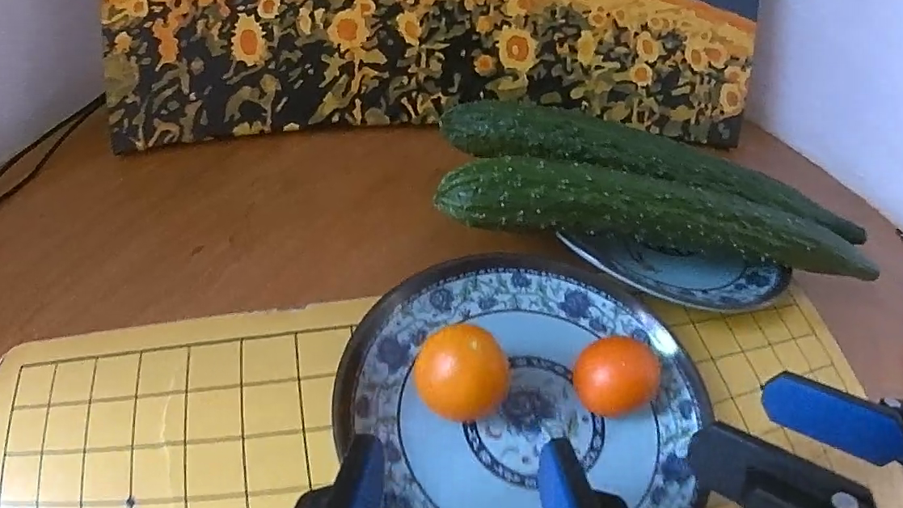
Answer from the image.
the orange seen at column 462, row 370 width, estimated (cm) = 3.2
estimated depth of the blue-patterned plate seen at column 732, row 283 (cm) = 24.5
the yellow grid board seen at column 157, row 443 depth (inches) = 6.4
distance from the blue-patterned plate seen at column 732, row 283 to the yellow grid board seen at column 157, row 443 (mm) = 290
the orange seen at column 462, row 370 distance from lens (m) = 0.161
